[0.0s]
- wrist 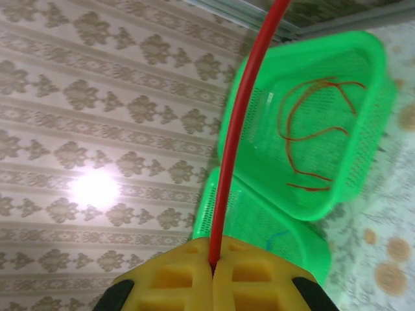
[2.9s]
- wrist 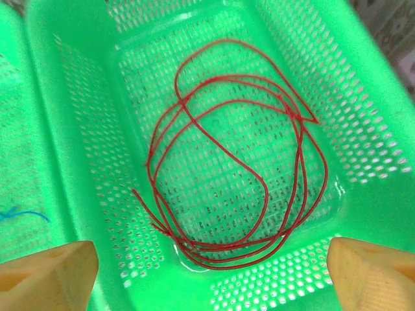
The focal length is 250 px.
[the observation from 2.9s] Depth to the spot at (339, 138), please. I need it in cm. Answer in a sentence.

The spot at (339, 138) appears at a camera distance of 25.1 cm.

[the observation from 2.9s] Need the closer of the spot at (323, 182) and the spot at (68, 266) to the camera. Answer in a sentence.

Comparing how far the spot at (323, 182) and the spot at (68, 266) are from the camera, the nearer is the spot at (68, 266).

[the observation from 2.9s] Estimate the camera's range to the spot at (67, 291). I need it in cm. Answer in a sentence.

The spot at (67, 291) appears at a camera distance of 7.6 cm.

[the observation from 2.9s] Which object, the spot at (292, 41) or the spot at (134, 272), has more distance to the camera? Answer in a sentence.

As for the spot at (292, 41) and the spot at (134, 272), the farther away is the spot at (292, 41).

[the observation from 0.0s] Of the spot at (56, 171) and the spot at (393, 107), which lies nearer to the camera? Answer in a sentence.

Comparing how far the spot at (56, 171) and the spot at (393, 107) are from the camera, the nearer is the spot at (393, 107).

